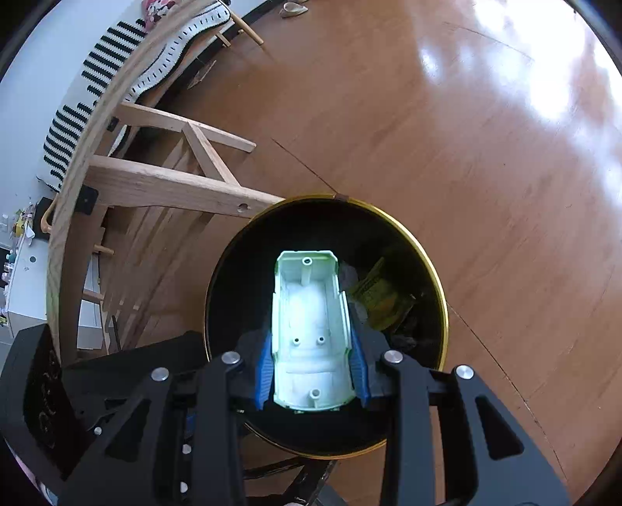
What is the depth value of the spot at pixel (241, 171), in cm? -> From the lens, the spot at pixel (241, 171) is about 60 centimeters away.
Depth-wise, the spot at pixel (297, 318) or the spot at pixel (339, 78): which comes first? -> Of the spot at pixel (339, 78) and the spot at pixel (297, 318), the one nearer the lens is the spot at pixel (297, 318).
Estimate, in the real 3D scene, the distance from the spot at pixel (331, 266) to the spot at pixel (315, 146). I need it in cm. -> The actual distance between the spot at pixel (331, 266) and the spot at pixel (315, 146) is close to 46 centimeters.
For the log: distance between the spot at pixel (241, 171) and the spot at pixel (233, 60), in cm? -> Going straight from the spot at pixel (241, 171) to the spot at pixel (233, 60) covers 100 centimeters.
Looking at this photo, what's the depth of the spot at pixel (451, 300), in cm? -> The distance between the lens and the spot at pixel (451, 300) is 31 centimeters.
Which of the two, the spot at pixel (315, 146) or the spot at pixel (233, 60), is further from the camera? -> Between the spot at pixel (233, 60) and the spot at pixel (315, 146), the one that lies farther from the camera is the spot at pixel (233, 60).
